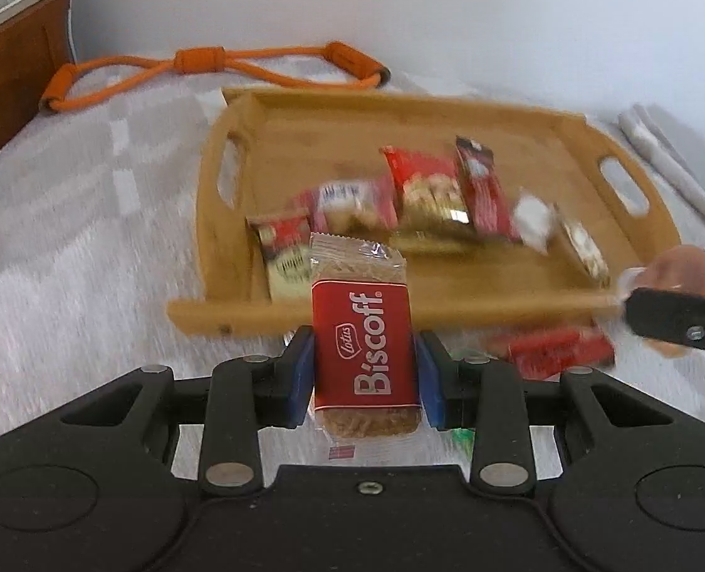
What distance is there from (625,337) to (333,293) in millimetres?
236

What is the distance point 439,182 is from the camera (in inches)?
11.76

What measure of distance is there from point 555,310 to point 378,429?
174mm

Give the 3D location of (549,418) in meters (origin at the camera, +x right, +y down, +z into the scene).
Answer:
(0.043, 0.031, 0.095)

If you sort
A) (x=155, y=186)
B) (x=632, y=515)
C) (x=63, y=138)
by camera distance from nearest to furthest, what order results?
(x=632, y=515) < (x=155, y=186) < (x=63, y=138)

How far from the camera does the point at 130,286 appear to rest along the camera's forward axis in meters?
0.281

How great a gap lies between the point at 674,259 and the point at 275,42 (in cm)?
55.8

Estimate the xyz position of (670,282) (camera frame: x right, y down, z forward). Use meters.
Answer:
(0.125, 0.002, 0.154)

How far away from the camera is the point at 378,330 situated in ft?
0.510

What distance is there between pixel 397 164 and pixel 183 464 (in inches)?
9.14

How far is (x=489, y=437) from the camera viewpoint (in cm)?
7.4

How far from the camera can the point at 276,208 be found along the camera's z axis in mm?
320

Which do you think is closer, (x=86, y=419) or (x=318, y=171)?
(x=86, y=419)

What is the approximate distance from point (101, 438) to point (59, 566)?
0.029m

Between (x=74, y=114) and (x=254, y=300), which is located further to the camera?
(x=74, y=114)

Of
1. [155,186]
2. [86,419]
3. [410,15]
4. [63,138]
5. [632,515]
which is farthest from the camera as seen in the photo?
[410,15]

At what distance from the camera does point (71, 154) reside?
0.374 m

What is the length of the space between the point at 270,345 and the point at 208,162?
13.1 cm

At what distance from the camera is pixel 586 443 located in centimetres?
7.3

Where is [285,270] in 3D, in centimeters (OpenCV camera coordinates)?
(-4.0, -0.9, 27.6)

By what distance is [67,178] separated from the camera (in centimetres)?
35.0

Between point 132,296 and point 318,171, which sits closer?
point 132,296

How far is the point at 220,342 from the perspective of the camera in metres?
0.262
